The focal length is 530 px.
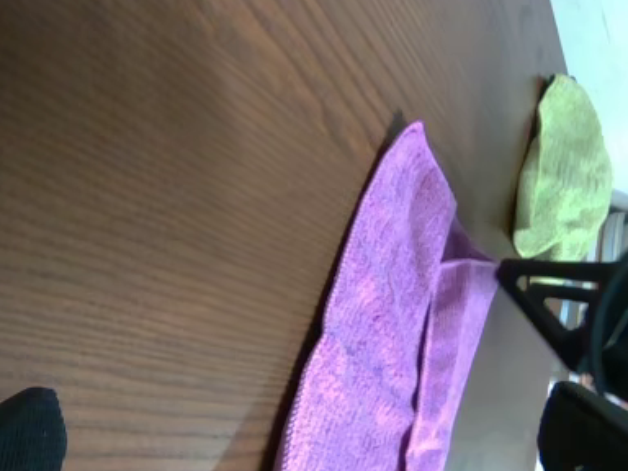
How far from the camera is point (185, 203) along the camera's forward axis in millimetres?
193

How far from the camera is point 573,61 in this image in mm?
778

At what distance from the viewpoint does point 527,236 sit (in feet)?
1.964

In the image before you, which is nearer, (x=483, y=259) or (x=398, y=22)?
(x=398, y=22)

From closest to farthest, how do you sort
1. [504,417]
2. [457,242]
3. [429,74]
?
[429,74]
[457,242]
[504,417]

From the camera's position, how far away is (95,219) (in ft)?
0.534

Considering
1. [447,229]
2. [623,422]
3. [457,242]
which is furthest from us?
[457,242]

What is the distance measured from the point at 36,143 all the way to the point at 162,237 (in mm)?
55

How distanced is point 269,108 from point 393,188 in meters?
0.121

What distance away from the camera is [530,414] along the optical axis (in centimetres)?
81.8

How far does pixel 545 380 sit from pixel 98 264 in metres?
0.888

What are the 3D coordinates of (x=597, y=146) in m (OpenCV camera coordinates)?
(0.354, -0.112, 0.673)

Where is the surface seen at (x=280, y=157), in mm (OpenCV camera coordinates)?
(-15, -35, 236)

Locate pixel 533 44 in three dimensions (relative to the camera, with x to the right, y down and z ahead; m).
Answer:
(0.245, -0.213, 0.596)

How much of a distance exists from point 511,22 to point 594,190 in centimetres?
26.0

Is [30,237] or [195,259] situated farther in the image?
[195,259]

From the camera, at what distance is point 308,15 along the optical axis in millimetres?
241

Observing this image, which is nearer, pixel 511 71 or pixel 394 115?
pixel 394 115

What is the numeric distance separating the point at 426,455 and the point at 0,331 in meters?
0.344

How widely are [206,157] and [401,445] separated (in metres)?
0.267

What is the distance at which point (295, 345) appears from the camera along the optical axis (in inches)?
10.41

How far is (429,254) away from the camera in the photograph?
374 mm

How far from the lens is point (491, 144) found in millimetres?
501
